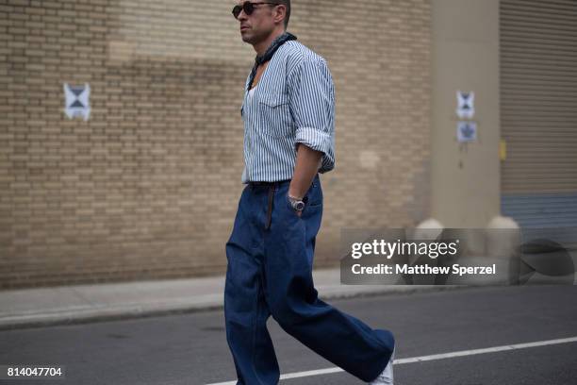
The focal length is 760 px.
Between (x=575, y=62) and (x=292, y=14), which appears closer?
(x=292, y=14)

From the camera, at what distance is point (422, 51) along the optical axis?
12.0m

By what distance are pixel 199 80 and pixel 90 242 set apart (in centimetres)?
261

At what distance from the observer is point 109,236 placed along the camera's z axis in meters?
9.92

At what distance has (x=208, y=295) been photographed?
898 centimetres

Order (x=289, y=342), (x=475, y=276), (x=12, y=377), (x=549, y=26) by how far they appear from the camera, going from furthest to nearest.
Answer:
(x=549, y=26)
(x=475, y=276)
(x=289, y=342)
(x=12, y=377)

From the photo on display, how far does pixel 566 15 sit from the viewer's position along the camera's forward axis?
13.5 m

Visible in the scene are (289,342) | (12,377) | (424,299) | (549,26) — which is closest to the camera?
(12,377)

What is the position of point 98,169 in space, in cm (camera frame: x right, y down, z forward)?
(-245, -30, 984)

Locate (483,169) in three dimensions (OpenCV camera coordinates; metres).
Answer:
(3.21, -0.38, 12.55)

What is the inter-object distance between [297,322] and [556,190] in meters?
11.0

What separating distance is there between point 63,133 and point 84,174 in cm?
57

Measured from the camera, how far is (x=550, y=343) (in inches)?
249

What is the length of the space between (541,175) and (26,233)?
858 centimetres

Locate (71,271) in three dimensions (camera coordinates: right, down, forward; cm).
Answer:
(-277, 100, 971)

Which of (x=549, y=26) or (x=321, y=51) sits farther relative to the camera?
(x=549, y=26)

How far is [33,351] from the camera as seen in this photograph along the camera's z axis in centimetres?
653

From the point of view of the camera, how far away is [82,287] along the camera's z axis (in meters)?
9.60

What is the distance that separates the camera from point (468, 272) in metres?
11.0

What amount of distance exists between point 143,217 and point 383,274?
3.38 m

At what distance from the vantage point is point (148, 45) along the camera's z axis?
33.1 feet

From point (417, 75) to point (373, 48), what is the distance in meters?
0.89
